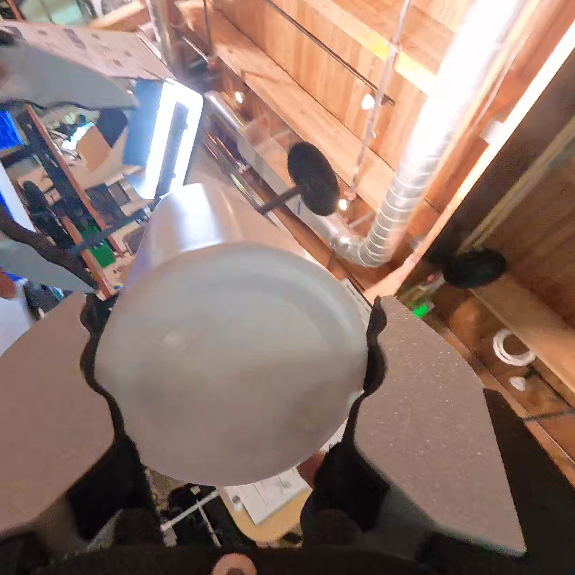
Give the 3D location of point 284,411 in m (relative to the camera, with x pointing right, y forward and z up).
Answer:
(-0.002, 0.105, -0.035)

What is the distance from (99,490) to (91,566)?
0.064ft

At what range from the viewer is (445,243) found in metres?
2.581

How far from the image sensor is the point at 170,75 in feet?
3.753

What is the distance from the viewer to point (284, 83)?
4.434 metres

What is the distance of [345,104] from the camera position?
4.010 m

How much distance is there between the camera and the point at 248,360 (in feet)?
0.319

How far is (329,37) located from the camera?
147.25 inches

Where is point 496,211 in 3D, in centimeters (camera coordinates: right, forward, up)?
(130.9, 276.7, 47.7)

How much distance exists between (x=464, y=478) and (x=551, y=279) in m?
3.668

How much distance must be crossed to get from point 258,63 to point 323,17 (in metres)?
1.120

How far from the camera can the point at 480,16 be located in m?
1.794

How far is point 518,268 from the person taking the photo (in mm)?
3394

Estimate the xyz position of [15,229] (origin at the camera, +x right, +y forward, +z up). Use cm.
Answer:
(-15.7, 20.1, 3.3)

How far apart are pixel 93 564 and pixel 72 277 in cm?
20.2

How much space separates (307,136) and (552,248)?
7.711 ft

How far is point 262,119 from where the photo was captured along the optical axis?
4.570 metres
